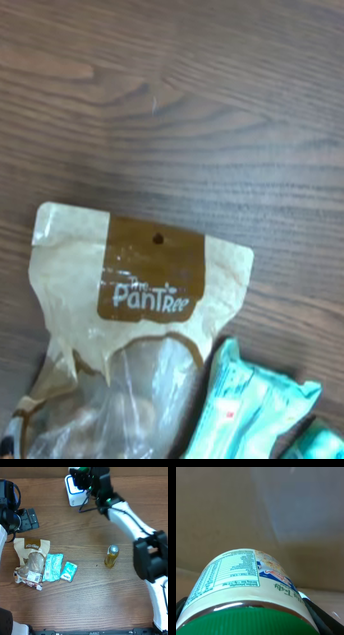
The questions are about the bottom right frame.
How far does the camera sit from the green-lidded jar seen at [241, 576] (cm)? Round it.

8 cm

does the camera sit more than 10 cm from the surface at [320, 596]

yes

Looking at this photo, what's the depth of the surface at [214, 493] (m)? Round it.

0.19 m

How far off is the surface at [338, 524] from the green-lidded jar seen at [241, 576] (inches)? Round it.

6 in

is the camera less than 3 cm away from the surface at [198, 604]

no

